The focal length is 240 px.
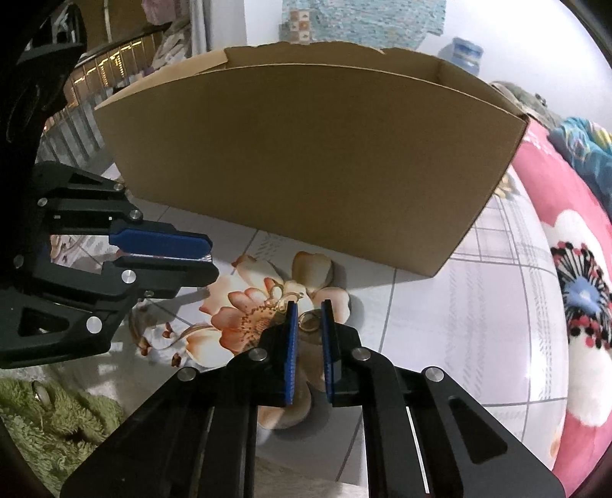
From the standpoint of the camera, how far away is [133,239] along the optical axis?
95mm

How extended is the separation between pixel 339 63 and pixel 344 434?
337mm

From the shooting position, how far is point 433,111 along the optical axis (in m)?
0.06

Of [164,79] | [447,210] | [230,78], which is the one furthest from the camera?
[164,79]

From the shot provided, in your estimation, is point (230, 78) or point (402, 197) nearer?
point (230, 78)

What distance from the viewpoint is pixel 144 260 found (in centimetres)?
8.8

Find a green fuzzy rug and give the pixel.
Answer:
(57, 421)

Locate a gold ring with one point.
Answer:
[311,321]

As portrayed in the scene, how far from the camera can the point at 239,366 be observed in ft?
0.23

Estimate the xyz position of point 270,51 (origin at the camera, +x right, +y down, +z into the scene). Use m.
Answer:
(-0.056, -0.258, 0.217)

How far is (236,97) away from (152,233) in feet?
0.25

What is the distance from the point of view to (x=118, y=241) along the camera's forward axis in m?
0.09

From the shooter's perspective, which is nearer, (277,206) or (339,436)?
(339,436)

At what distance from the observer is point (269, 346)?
0.09 metres

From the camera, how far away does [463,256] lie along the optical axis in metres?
0.14

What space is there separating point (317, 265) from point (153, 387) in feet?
0.43

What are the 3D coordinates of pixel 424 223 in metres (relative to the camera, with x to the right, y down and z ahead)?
(0.054, -0.014, 0.106)

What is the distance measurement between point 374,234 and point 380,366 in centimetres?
7.4

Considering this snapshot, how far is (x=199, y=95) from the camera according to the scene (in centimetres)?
8.2

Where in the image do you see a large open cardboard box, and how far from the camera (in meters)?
(306, 153), 0.097 meters
